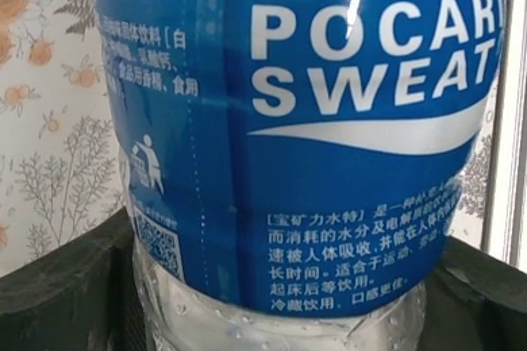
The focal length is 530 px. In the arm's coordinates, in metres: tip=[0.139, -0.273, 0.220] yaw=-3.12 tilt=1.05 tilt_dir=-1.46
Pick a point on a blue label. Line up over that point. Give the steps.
Blue label: pixel (296, 116)
Spot straight below the gripper: (273, 198)
Gap right in the image ≈ 0.017 m
Gap up in the image ≈ 0.006 m
Image right, in the arm's axes = (cos(yaw), sin(yaw)) = (cos(-3.12), sin(-3.12)) = (-1.000, -0.022)
Image up, in the arm's axes = (-sin(yaw), cos(yaw)) = (0.022, -1.000)
Move = gap right × image right + gap up × image up = 0.017 × (-1.000, -0.022) + 0.006 × (0.022, -1.000) = (-0.017, -0.006) m
Goal = tip + move = (0.139, -0.273) + (-0.017, -0.006) = (0.122, -0.279) m
Distance to move = √((-0.017)² + (-0.006)²) = 0.018 m
Lined up before moving (within 0.02 m)? 0.018 < 0.02, so yes
